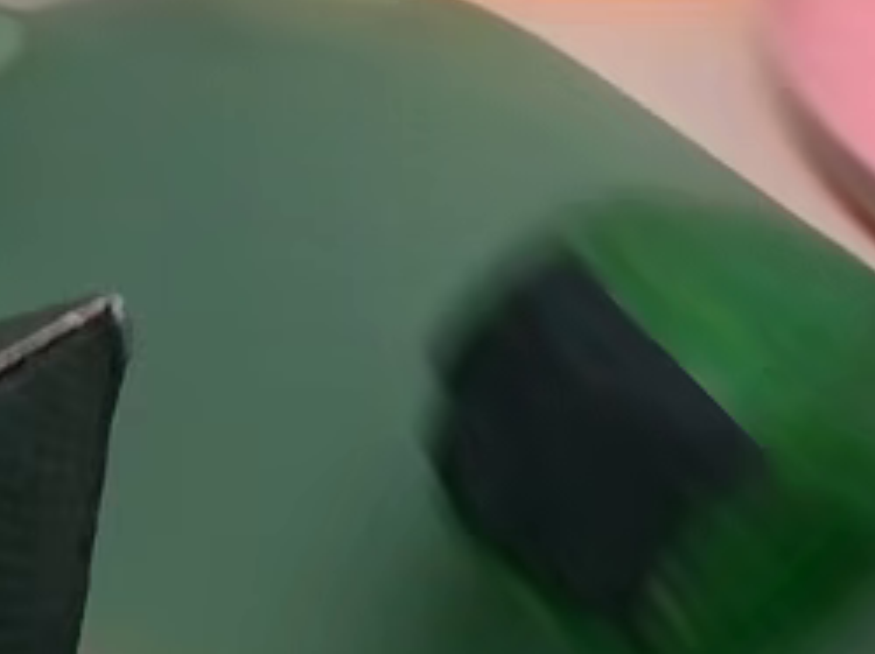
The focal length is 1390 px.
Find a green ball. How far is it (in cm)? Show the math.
Pixel: (687, 421)
Opposite edges: (524, 253), (861, 589)
Size in the image = √((861 − 524)² + (589 − 253)²) = 476 px
Physical size ≈ 5.4 cm
Distance from the camera = focal length × physical size ÷ size in the image = 1390 × 5.4 ÷ 476 = 15.8 cm
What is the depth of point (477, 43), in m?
0.289
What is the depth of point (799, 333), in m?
0.150
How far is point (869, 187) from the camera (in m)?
0.241
